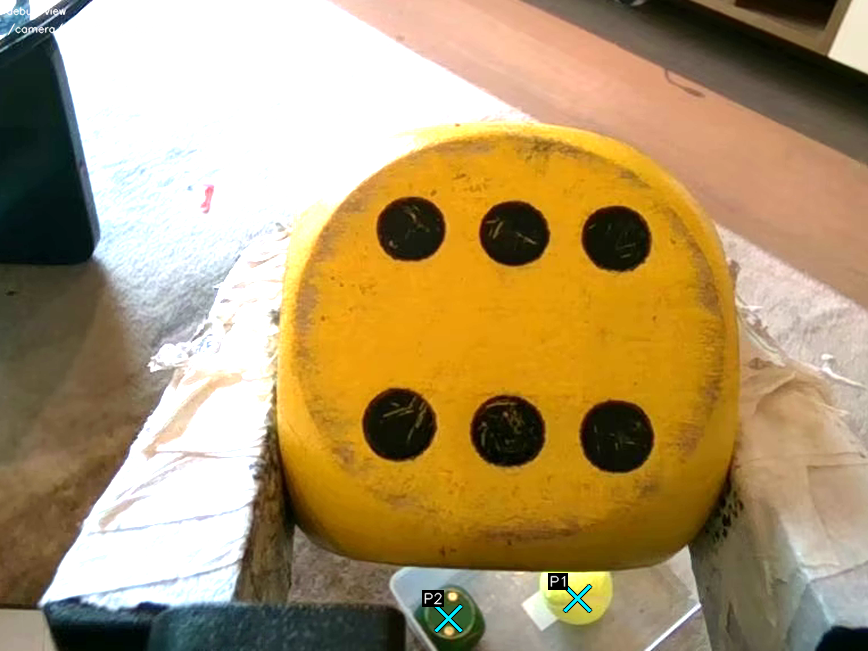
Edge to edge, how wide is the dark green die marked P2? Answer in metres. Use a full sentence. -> The real width of the dark green die marked P2 is roughly 0.050 m.
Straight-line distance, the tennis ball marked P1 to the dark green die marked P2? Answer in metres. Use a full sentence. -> distance from the tennis ball marked P1 to the dark green die marked P2 is roughly 0.120 m
